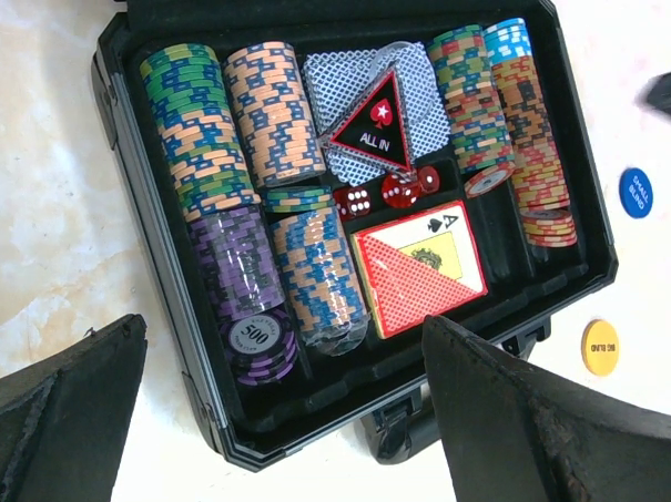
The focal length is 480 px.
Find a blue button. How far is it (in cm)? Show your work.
Location: (636, 188)
Endpoints: (636, 168), (636, 217)
Apparent size = 217 - 168 = 49 px
Actual size: about 4.8 cm
Distance from the camera = focal length * actual size / apparent size = 480 * 4.8 / 49 = 47.0 cm
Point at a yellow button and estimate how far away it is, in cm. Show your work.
Location: (599, 338)
Endpoints: (600, 319), (600, 376)
Apparent size = 376 - 319 = 57 px
Actual size: about 4.9 cm
Distance from the camera = focal length * actual size / apparent size = 480 * 4.9 / 57 = 41.3 cm
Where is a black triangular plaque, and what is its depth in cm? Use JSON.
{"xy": [370, 133], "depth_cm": 27.6}
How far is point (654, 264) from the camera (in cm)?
46.4
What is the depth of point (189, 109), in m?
0.221
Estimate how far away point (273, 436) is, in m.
0.231
